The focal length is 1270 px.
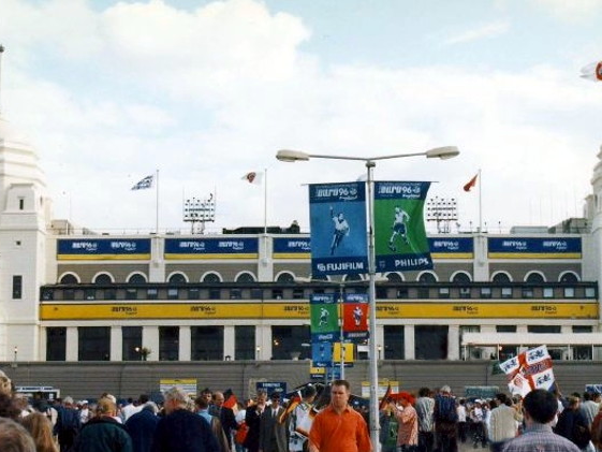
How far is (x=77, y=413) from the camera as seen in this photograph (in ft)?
85.2

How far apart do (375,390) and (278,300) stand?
53510mm

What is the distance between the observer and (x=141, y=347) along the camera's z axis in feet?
250

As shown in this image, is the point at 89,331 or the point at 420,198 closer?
the point at 420,198

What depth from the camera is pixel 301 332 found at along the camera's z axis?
251ft

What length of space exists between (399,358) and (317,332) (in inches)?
1368

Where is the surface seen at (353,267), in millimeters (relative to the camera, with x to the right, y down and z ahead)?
(1020, 812, 24628)

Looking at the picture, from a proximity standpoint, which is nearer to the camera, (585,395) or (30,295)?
(585,395)

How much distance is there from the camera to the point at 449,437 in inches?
1074

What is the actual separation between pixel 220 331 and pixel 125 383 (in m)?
9.35

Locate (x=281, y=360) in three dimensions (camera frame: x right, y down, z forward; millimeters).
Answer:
(-1074, 7467, 70711)

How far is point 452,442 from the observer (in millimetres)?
27361

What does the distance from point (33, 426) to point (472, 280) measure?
72361mm

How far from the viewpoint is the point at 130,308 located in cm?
7647

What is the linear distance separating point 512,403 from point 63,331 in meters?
56.6

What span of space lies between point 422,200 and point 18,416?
1662 cm

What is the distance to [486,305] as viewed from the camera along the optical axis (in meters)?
76.6

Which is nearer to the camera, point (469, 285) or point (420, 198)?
point (420, 198)

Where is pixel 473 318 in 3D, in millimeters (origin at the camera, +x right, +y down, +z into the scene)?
(10425, 5569, 76479)

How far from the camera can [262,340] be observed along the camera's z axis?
76.1m

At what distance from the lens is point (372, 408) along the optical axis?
22.8 meters
